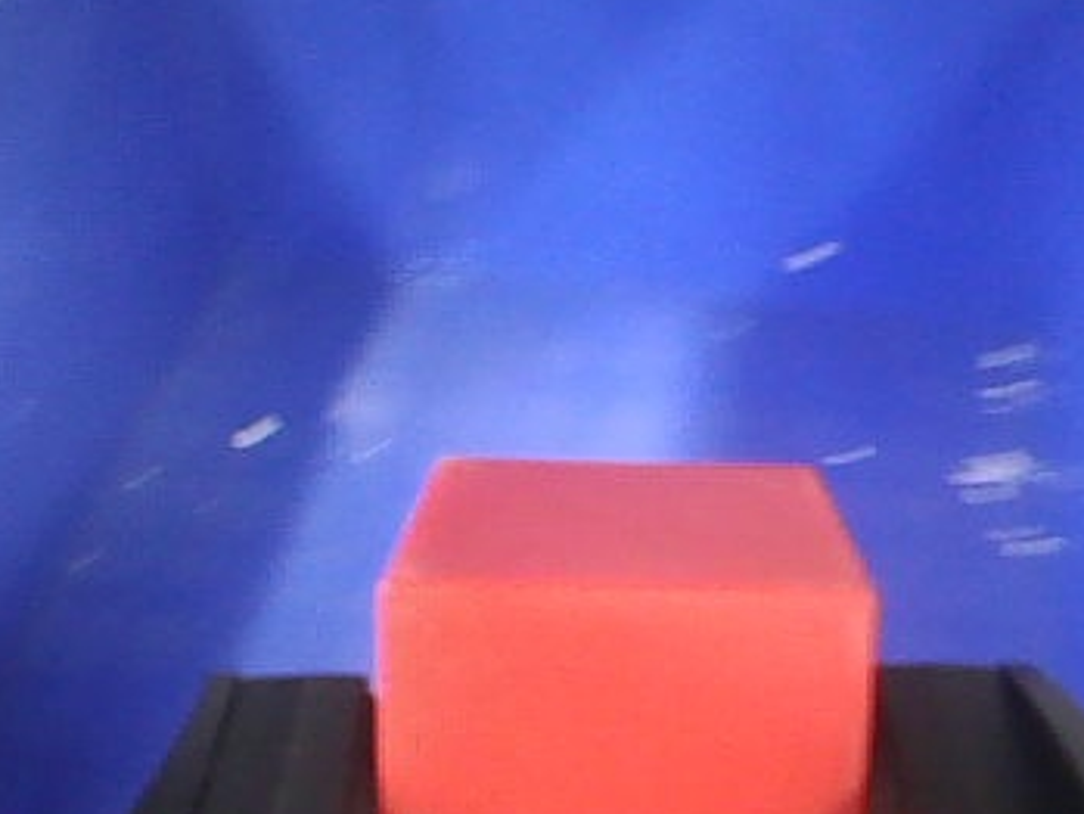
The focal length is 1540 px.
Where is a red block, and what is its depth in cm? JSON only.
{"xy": [625, 753], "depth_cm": 10.7}
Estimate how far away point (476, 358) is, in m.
0.554
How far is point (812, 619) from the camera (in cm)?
10.4
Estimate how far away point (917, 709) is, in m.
0.106
